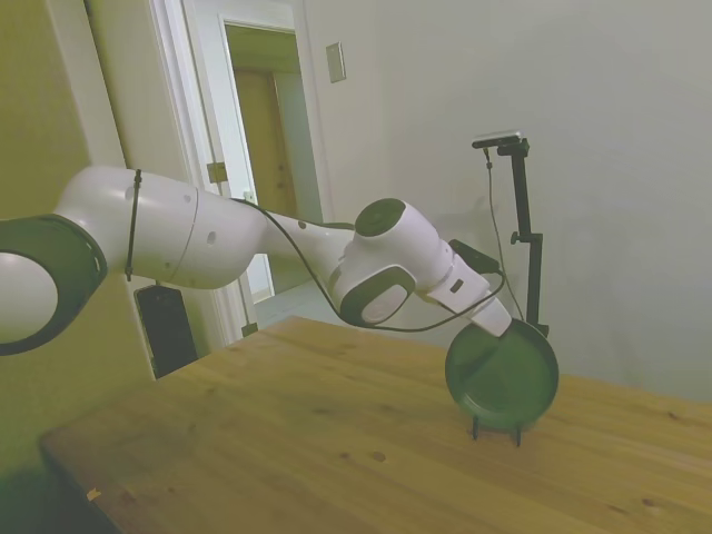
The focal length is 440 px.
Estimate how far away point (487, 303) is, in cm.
61.6
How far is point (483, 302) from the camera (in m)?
0.62
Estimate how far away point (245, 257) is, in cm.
47.7
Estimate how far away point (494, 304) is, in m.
0.62
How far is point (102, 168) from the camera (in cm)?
41.2
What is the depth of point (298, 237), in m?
0.62
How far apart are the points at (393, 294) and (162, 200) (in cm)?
29.8
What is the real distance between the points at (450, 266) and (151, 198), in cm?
38.9
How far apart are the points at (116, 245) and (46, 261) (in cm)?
7.4
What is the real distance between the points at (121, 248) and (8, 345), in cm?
11.8
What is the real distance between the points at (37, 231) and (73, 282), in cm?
4.6
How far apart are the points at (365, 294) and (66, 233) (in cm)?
33.1
